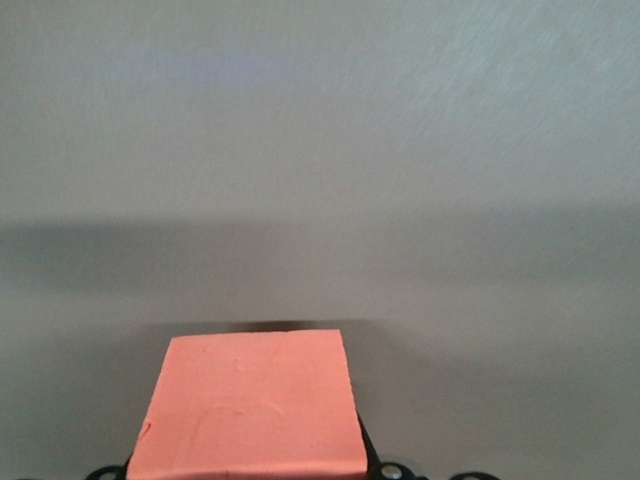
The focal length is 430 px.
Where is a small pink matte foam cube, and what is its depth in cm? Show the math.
Location: (250, 450)
Endpoints: (140, 433), (359, 433)
Span in the image = 359 - 140 = 219 px
Actual span ≈ 6.1 cm
Distance from the camera = focal length * actual span / span in the image = 430 * 6.1 / 219 = 12.0 cm
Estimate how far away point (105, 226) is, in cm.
17.7
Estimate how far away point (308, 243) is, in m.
0.174
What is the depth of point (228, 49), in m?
0.155
